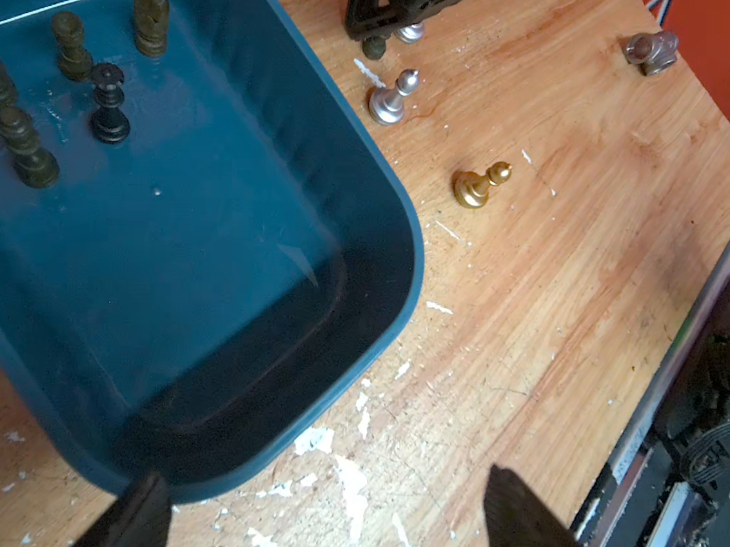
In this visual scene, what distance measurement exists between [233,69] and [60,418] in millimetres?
186

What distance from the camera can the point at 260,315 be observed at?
22.6 centimetres

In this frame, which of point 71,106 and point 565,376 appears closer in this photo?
point 71,106

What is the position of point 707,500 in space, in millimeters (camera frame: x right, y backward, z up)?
(243, -350, -152)

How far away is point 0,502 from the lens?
0.17m

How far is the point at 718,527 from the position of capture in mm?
350

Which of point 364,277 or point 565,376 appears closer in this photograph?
point 364,277

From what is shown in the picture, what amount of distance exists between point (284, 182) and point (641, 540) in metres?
0.32

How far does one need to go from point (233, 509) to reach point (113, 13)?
25.2 cm

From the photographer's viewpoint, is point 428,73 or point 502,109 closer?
point 428,73

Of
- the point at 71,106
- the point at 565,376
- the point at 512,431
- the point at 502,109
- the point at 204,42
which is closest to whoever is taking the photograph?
the point at 71,106

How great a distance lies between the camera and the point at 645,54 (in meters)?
0.44

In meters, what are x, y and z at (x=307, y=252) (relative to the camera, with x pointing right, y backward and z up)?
(-0.034, -0.244, 0.012)

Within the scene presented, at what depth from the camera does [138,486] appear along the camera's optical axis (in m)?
0.08

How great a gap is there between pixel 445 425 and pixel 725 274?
335 millimetres

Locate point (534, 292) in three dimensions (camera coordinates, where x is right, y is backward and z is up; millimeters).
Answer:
(118, -323, -12)

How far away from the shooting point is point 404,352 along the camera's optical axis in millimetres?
264

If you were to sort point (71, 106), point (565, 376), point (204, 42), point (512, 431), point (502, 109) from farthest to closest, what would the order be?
point (502, 109) > point (565, 376) > point (512, 431) > point (204, 42) > point (71, 106)

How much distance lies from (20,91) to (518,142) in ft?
1.07

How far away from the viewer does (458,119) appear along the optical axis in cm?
32.5

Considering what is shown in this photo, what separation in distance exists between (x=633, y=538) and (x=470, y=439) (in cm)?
13.9

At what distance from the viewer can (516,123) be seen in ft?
1.16

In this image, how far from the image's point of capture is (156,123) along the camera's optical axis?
220 millimetres
